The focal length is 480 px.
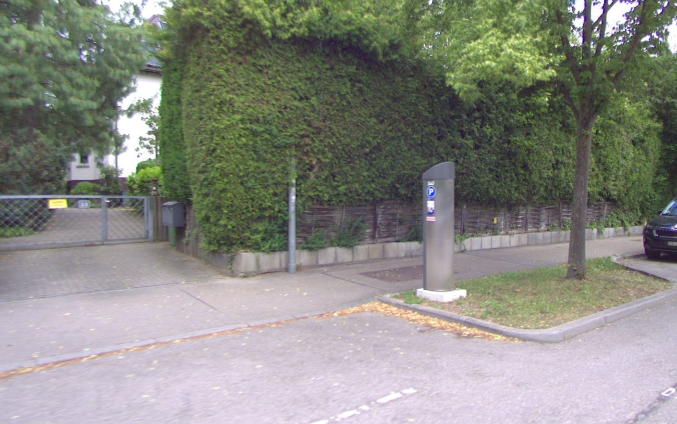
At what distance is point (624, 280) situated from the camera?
24.5 ft

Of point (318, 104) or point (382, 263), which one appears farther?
point (382, 263)

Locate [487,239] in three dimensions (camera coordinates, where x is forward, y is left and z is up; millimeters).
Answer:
(11938, -3817, -683)

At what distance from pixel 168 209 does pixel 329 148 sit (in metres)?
4.41

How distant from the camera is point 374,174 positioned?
31.2ft

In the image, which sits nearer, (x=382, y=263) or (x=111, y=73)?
(x=382, y=263)

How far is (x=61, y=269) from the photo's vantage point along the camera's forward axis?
8884 mm

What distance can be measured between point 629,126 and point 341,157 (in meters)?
11.3

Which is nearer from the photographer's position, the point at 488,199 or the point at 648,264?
the point at 648,264

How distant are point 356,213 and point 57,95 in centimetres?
977

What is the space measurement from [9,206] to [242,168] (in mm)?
8924

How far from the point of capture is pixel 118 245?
12024mm

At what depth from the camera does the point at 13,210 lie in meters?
13.4

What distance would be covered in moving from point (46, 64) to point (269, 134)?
8975 mm

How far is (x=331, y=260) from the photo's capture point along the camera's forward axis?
30.4 ft

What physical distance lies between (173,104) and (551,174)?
9697 mm

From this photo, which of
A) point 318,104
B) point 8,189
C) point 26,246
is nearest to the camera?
point 318,104

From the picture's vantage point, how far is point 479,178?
11.2m

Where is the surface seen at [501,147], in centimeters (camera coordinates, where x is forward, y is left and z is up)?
(1153, -405, 155)

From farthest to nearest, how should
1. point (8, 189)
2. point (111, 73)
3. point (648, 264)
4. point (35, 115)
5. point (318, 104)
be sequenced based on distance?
point (35, 115) > point (111, 73) > point (8, 189) > point (648, 264) > point (318, 104)

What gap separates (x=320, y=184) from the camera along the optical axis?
29.0ft

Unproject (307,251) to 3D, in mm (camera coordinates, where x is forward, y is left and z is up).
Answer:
(8972, 559, -711)

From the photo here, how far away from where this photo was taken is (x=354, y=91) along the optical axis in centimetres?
873
